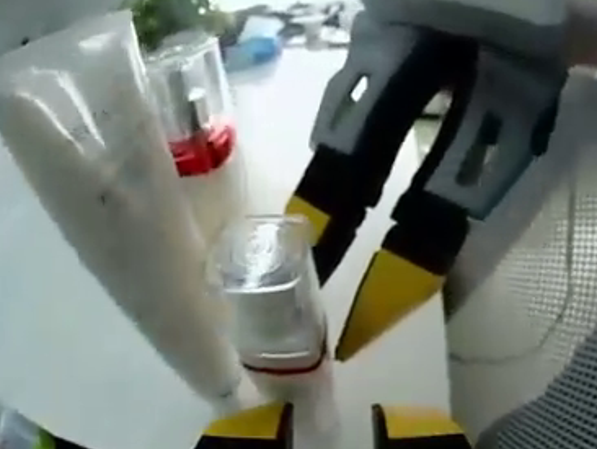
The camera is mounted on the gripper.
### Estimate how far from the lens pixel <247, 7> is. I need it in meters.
0.939 m from the camera.

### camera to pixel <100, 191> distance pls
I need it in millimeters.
Its depth is about 77 mm.

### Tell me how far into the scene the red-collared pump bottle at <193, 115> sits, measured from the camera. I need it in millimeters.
The red-collared pump bottle at <193, 115> sits about 125 mm away.

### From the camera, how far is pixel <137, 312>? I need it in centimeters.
Pixel <137, 312> sits about 9.8 cm away.

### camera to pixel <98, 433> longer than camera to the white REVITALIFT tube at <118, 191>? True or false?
True.

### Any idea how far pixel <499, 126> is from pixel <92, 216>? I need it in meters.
About 0.116 m apart.

